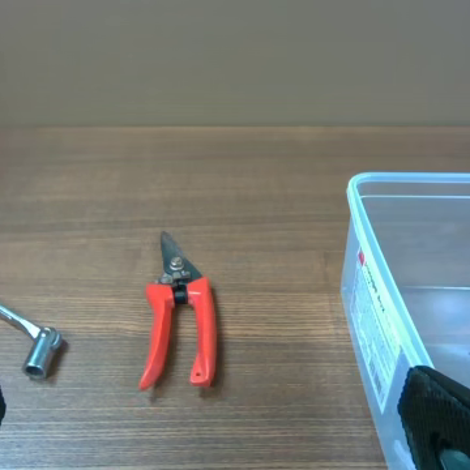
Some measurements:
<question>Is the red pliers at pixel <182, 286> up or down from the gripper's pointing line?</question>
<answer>down</answer>
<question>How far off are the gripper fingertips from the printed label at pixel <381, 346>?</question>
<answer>approximately 15.0 centimeters</answer>
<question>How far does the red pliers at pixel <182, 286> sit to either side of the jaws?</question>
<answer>left by 1.9 centimeters</answer>
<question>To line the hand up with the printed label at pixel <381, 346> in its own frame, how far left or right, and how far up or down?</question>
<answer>right by 8.9 centimeters, down by 7.1 centimeters</answer>
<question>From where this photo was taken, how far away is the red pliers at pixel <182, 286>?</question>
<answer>approximately 33.9 centimeters</answer>
